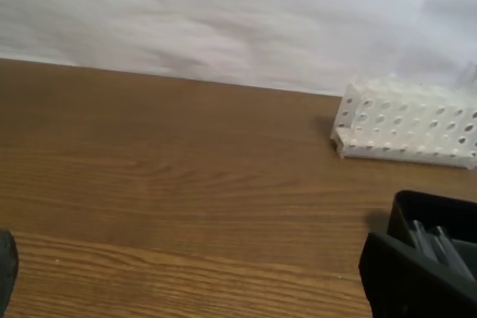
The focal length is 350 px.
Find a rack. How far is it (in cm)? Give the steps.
Position in the image: (417, 121)
Endpoints: (415, 161), (421, 85)
Span in pixels = √((421 - 415)² + (161 - 85)²) = 76 px
Actual span ≈ 9.8 cm
Depth = focal length · actual span / span in pixels = 350 · 9.8 / 76 = 45.1 cm
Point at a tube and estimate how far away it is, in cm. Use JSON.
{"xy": [473, 75], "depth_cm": 50.4}
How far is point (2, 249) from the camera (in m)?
0.092
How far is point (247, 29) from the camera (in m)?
0.590
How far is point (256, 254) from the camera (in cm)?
31.6
